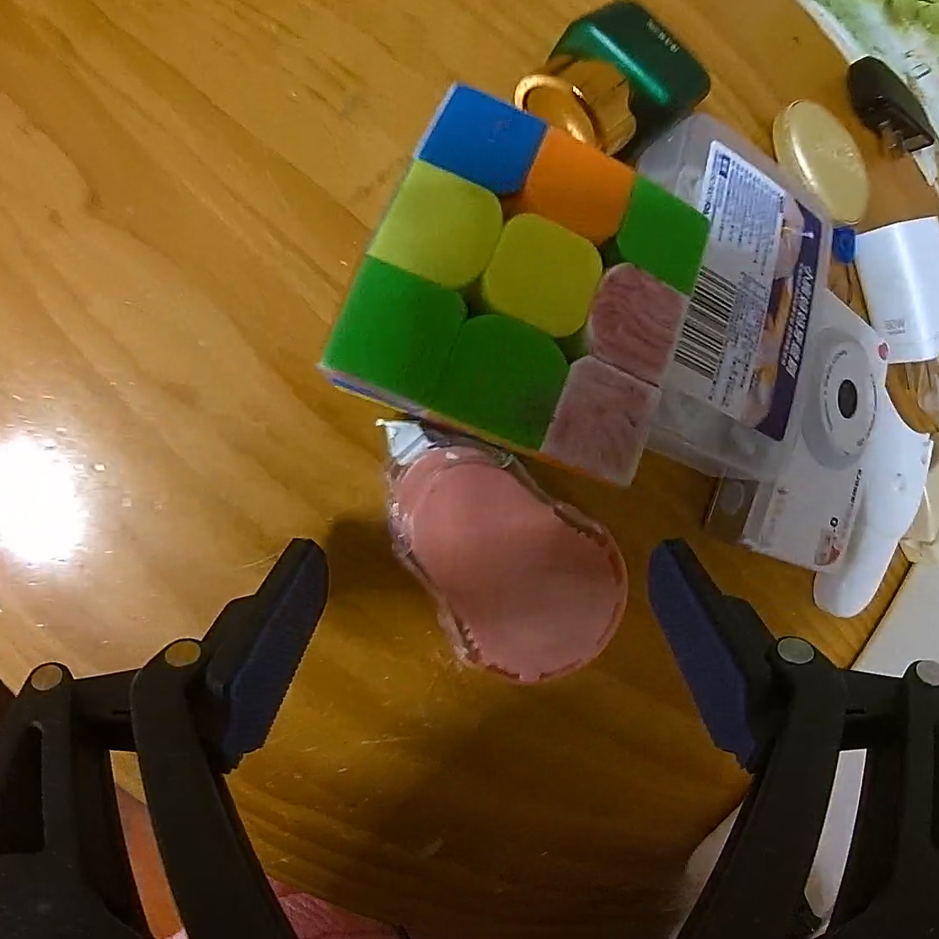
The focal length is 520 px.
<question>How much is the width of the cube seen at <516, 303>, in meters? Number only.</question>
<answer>0.018</answer>
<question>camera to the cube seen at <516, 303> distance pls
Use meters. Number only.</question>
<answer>0.078</answer>
